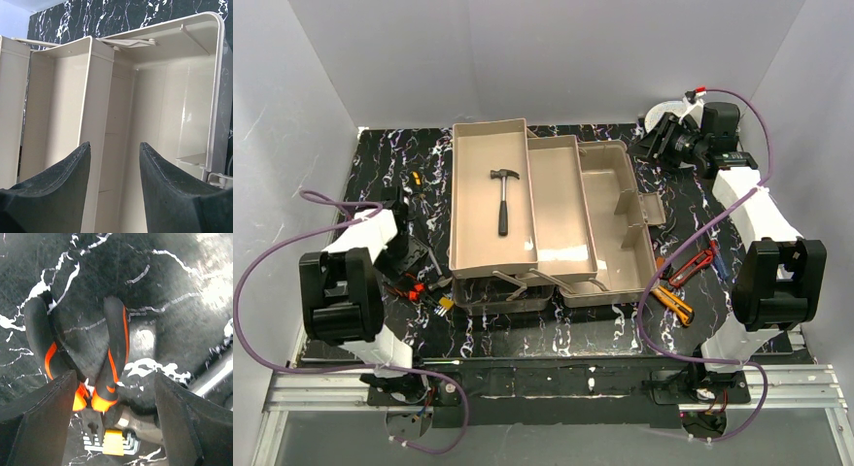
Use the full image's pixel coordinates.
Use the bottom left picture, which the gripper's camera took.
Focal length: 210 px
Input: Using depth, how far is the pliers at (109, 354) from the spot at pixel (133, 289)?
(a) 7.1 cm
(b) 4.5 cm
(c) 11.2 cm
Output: b
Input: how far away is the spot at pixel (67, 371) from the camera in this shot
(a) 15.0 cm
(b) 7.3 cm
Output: a
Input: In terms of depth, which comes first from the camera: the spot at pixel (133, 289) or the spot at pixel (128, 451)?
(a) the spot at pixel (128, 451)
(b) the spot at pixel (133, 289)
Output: b
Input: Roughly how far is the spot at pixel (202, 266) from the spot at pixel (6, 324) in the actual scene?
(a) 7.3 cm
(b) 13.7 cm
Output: b
